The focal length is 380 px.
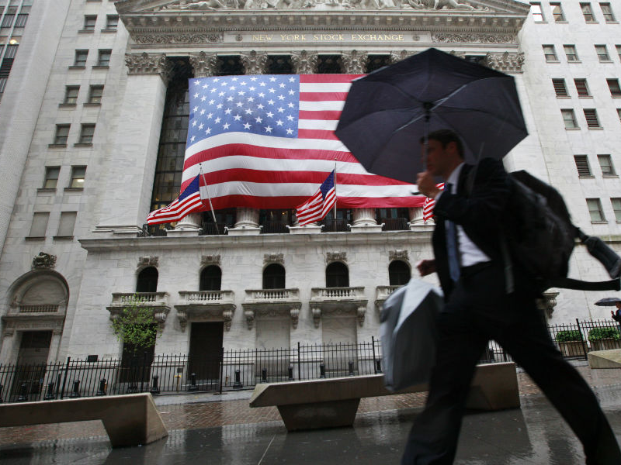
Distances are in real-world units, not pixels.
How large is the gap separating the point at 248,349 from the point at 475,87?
19.9 metres

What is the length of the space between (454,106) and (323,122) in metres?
21.4

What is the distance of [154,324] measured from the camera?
70.4 ft

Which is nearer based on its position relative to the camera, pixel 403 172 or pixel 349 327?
pixel 403 172

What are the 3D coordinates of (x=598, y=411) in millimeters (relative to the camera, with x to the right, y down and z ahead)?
(1547, 962, 2026)

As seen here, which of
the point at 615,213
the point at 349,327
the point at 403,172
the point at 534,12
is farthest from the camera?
the point at 534,12

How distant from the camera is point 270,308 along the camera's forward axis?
71.4 ft

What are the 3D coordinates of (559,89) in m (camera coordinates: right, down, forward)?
(19.95, -11.48, 30.25)

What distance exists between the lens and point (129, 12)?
29691mm

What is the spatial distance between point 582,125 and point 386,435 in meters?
32.9

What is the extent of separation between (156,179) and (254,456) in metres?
27.4

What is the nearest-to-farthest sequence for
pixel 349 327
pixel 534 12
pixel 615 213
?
pixel 349 327
pixel 615 213
pixel 534 12

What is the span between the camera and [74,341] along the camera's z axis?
2146 cm

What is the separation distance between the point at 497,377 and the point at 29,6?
41.7 metres

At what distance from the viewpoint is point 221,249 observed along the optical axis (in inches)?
926

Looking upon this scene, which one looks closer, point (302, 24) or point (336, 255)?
point (336, 255)

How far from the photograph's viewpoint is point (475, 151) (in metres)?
3.86

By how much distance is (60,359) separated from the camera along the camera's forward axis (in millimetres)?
22625

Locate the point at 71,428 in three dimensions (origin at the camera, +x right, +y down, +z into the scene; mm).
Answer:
(-4829, 3986, 7836)

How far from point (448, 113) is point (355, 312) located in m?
19.4

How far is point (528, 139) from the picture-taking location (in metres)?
27.2

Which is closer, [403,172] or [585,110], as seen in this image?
[403,172]

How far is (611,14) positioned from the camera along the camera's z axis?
107ft
